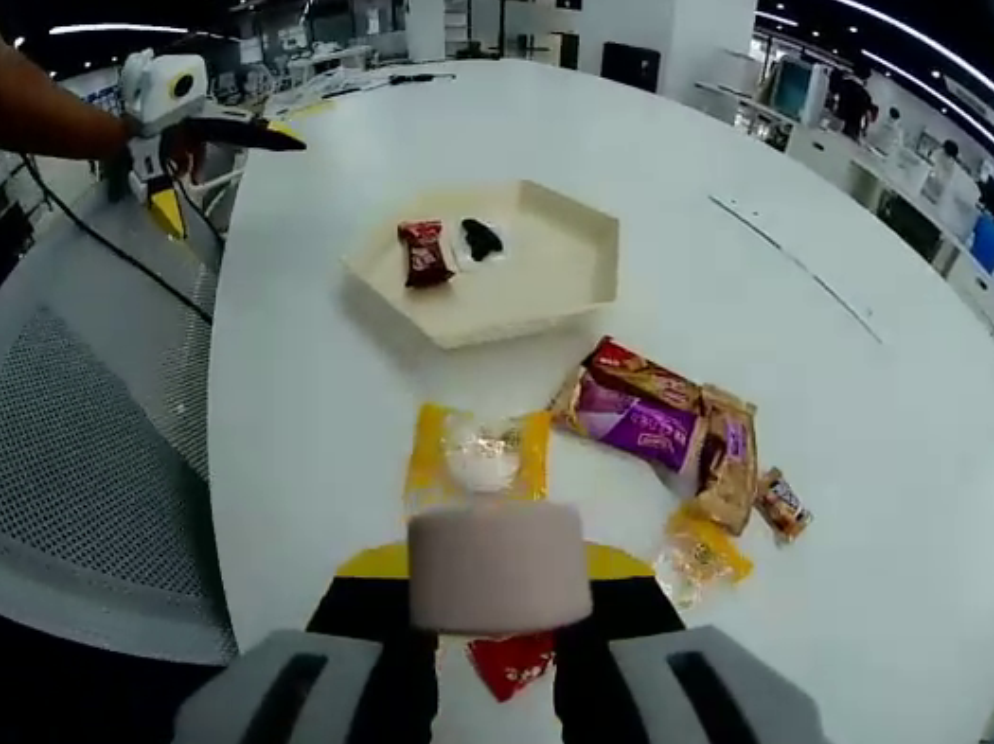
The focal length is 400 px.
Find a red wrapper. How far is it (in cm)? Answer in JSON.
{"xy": [517, 661], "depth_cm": 13.2}
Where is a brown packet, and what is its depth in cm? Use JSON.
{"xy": [724, 496], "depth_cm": 17.4}
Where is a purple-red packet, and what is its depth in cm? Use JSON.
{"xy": [644, 428], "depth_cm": 20.1}
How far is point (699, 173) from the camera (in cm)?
50.6
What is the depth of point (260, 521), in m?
0.173
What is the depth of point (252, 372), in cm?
23.8
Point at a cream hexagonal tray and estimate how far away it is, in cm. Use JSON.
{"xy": [551, 277], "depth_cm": 29.7}
